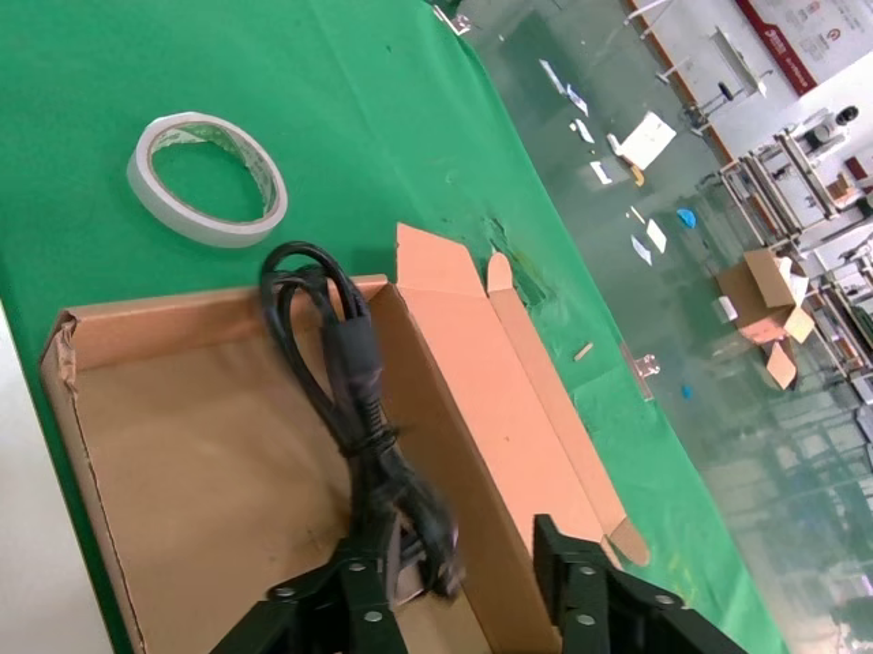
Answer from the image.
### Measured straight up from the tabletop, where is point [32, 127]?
Point [32, 127] is 0.0cm above the tabletop.

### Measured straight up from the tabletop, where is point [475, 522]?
Relative to the tabletop, the height of point [475, 522] is 2.9cm.

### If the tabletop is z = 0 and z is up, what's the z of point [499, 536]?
Point [499, 536] is 4.1cm above the tabletop.

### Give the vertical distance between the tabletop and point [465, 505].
Measured up from the tabletop, point [465, 505] is at 2.8cm.

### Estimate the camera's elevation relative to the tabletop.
The lens's height over the tabletop is 25.8cm.

